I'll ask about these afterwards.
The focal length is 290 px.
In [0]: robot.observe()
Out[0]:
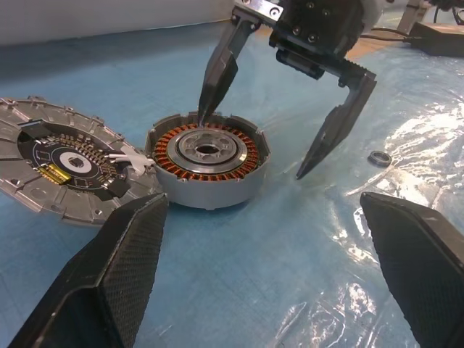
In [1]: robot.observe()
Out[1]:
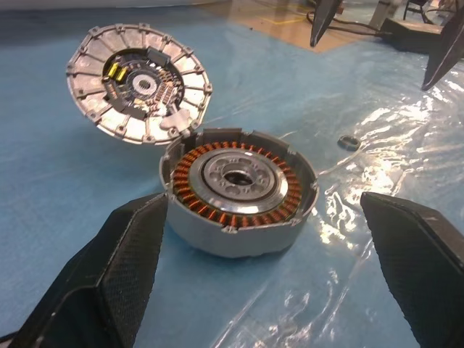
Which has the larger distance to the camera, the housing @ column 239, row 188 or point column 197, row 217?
The housing @ column 239, row 188 lies farther out.
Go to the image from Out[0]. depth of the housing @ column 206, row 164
Roughly 20.0 cm from the viewpoint.
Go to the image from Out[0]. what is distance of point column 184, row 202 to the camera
19.7 cm from the camera.
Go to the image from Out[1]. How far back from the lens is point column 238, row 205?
Around 15.7 cm.
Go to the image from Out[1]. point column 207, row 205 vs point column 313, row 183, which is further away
It would be point column 313, row 183.
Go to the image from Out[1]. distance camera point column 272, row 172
Estimated at 18.5 cm.
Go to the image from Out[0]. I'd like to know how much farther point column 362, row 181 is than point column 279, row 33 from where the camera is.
That's about 7.7 cm.
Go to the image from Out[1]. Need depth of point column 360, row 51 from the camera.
Estimated at 62.9 cm.
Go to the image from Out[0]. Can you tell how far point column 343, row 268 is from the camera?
18.8 cm, roughly.
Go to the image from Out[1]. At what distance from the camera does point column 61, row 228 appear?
Roughly 17.4 cm from the viewpoint.
